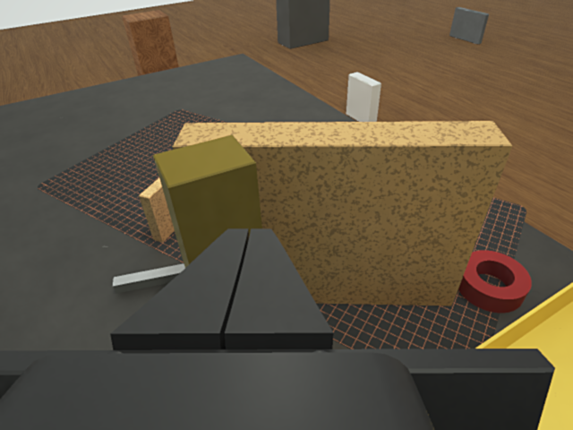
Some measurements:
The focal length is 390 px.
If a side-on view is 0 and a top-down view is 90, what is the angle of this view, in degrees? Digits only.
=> 40
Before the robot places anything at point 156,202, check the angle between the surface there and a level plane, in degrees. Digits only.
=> 90
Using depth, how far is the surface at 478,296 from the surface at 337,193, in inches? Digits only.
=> 6.7
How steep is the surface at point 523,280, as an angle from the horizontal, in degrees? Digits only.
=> 0
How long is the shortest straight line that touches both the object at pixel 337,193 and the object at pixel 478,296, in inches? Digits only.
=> 0.4
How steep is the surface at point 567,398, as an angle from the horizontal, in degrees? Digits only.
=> 0
